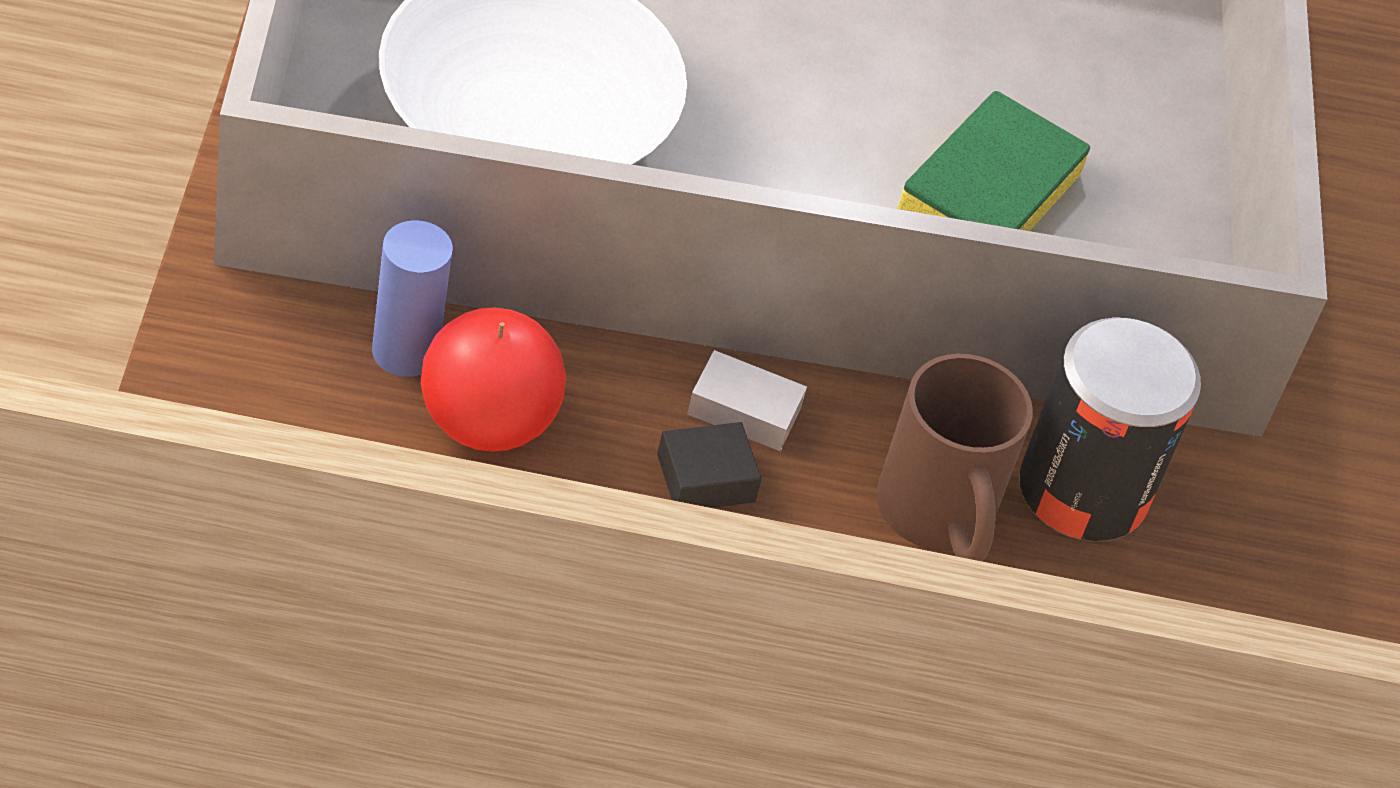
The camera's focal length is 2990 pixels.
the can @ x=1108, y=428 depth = 1.56 m
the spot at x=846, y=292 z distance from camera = 1.64 m
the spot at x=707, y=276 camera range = 1.64 m
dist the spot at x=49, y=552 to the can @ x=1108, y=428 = 0.57 m
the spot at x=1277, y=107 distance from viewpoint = 1.74 m
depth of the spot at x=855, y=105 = 1.82 m
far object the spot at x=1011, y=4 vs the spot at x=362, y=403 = The spot at x=1011, y=4
